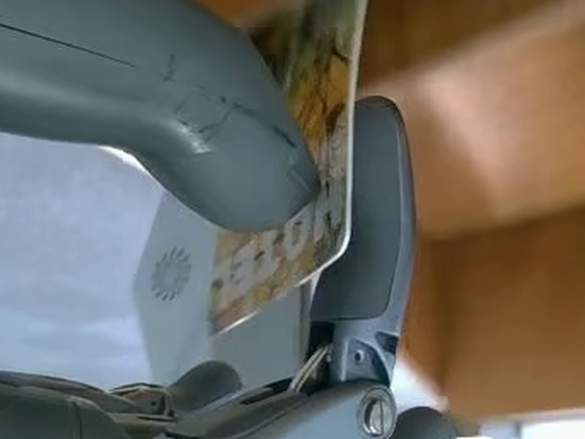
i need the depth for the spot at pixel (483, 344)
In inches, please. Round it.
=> About 9 in.
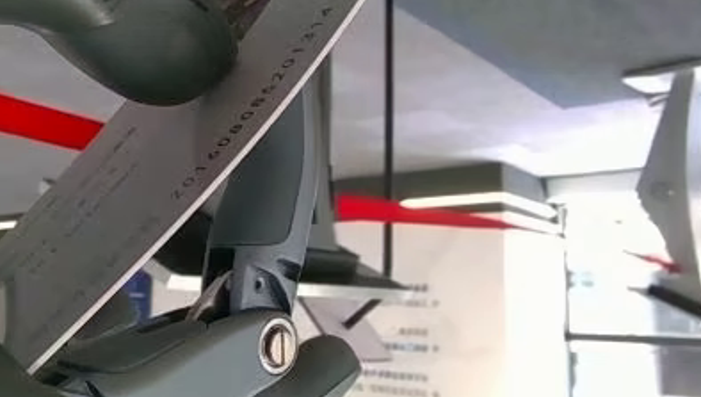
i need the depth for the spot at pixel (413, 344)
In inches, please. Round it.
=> About 229 in.
